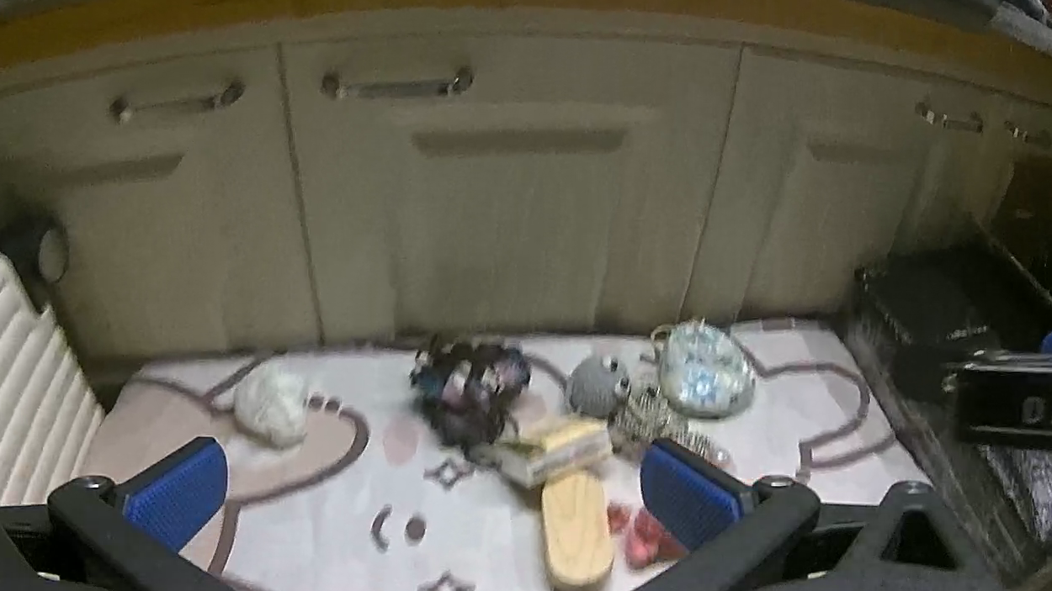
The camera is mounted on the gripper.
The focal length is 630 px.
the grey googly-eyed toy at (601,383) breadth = 5.4 cm
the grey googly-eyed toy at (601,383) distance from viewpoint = 49.0 cm
